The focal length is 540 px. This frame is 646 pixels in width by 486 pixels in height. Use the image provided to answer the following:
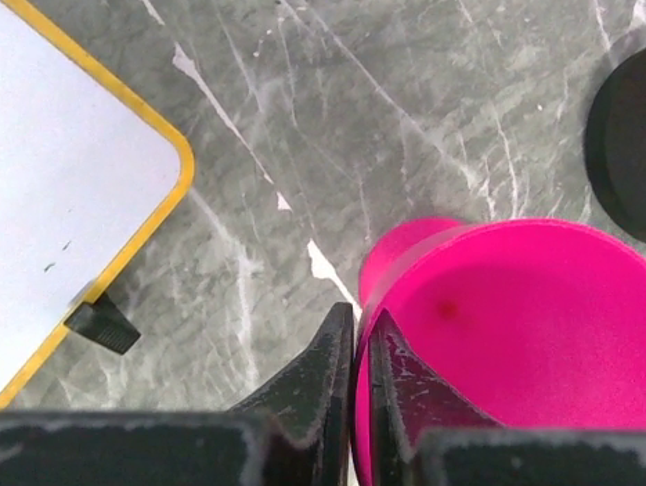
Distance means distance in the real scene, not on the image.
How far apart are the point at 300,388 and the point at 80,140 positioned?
17.7cm

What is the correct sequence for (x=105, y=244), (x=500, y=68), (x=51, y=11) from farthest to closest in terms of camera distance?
(x=500, y=68) → (x=51, y=11) → (x=105, y=244)

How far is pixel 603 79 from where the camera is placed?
0.966 ft

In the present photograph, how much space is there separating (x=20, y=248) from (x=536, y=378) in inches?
7.93

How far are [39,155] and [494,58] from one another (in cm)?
22.5

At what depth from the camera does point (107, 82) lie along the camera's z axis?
0.723 feet

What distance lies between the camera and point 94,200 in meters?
0.234

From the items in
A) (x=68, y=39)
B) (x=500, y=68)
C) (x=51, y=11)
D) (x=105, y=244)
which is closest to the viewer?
(x=68, y=39)

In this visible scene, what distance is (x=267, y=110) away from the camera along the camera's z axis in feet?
0.913

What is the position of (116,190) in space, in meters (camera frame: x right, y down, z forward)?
(-0.087, -0.022, 0.237)

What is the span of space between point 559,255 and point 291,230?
0.163m

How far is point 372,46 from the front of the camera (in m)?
0.282

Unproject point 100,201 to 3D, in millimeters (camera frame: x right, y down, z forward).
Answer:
(-93, -17, 235)

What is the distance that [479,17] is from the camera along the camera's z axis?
28.7cm

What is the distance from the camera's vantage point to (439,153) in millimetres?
287

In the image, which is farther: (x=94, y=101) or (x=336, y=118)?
(x=336, y=118)

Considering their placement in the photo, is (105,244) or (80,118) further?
(105,244)

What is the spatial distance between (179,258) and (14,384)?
0.088m

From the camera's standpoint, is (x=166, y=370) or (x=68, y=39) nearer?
(x=68, y=39)

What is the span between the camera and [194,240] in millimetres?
276

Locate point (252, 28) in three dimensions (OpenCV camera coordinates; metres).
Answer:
(-0.035, -0.108, 0.277)

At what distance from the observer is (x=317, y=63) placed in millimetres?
280

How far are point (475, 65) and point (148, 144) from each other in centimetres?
17.3
